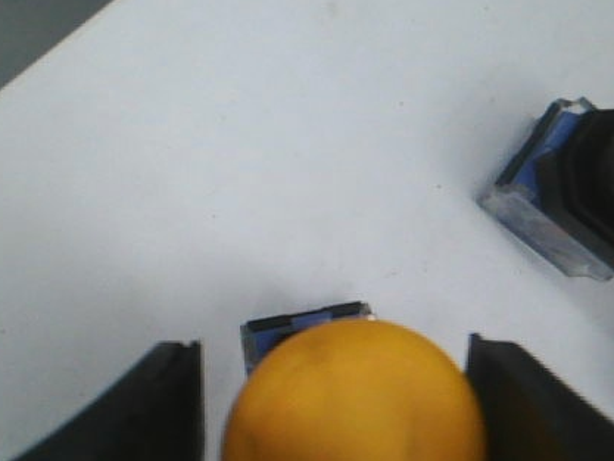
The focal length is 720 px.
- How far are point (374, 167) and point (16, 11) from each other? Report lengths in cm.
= 83.6
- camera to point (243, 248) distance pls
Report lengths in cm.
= 17.4
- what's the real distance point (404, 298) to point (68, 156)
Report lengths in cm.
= 8.7
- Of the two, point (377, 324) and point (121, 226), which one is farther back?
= point (121, 226)
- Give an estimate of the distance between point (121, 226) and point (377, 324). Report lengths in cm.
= 8.3
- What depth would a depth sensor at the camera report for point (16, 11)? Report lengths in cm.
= 89.0
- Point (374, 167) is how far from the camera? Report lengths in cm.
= 18.1
